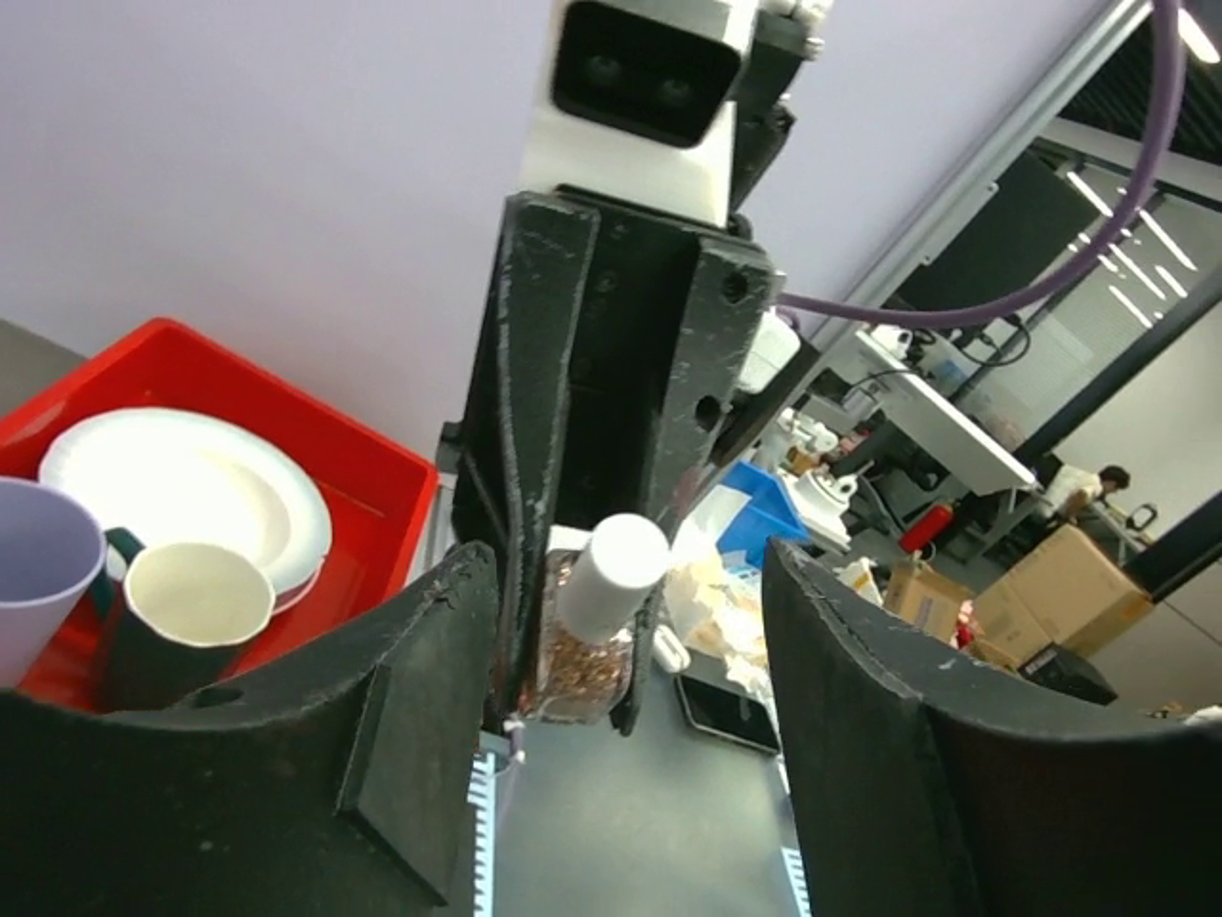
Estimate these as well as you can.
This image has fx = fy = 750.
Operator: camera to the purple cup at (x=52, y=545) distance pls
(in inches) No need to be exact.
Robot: 17
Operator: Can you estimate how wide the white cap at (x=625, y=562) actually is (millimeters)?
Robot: 14
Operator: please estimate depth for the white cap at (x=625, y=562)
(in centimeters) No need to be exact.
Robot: 14
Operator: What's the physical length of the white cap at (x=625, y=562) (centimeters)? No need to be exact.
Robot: 3
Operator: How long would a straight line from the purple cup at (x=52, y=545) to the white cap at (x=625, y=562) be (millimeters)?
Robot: 427
